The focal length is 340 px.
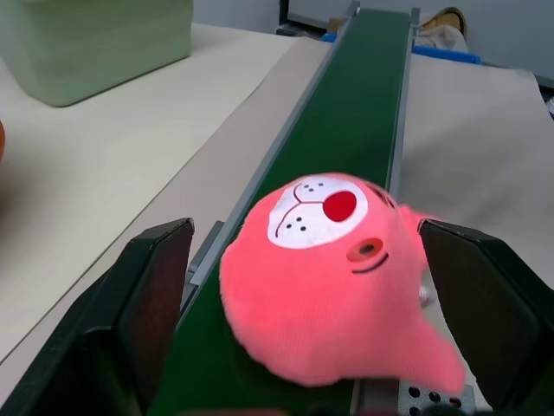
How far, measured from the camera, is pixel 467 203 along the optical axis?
0.310m

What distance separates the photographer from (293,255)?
0.471 feet

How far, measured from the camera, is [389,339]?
12.6cm

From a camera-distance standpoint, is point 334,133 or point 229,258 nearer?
point 229,258

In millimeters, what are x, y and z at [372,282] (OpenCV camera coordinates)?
(35, 27, 125)

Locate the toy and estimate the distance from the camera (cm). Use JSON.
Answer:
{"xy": [334, 277], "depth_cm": 13.0}

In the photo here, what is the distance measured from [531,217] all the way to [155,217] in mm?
327

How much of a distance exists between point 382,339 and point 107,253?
208mm

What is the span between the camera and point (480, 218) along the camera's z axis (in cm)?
29.6

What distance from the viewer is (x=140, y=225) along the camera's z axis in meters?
0.273

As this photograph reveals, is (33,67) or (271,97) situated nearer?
(33,67)

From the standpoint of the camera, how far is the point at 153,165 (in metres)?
0.329

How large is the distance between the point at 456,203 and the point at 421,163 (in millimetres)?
61

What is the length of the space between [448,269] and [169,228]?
0.237 ft

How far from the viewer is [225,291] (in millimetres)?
144

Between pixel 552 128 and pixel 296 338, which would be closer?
pixel 296 338

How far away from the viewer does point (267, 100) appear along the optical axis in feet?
1.455

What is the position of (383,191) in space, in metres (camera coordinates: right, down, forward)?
(0.063, -0.011, 0.203)
